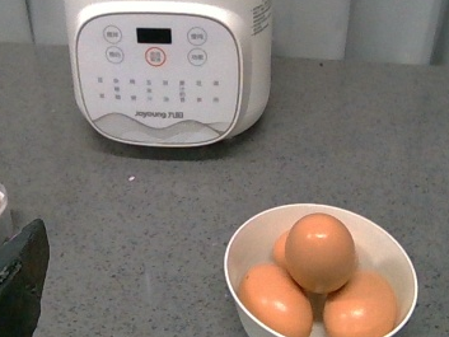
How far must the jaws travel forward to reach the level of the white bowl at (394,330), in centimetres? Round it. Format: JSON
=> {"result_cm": 11}
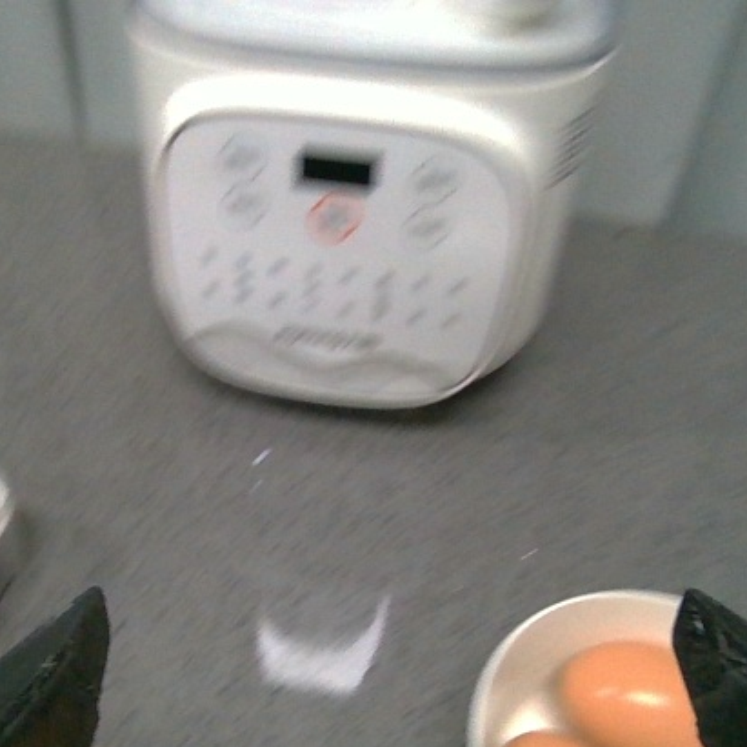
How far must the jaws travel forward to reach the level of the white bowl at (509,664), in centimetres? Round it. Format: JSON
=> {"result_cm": 9}
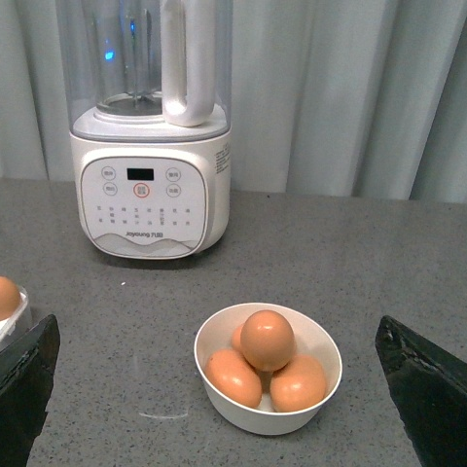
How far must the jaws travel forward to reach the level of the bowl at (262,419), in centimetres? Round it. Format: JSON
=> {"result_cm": 11}
